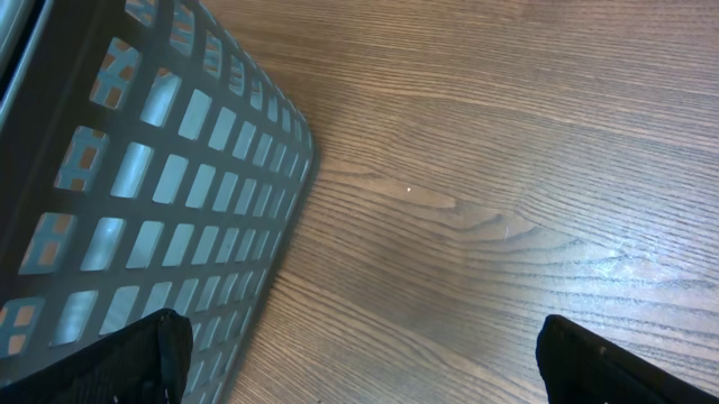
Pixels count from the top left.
The lateral move that lines the hand up with the grey plastic lattice basket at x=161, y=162 is 9.8 centimetres to the left.
Measured in the wrist cam image, the grey plastic lattice basket's vertical distance from the end effector's aim line is 1.1 centimetres up.
The axial distance from the jaws to the grey plastic lattice basket is 9.9 centimetres.
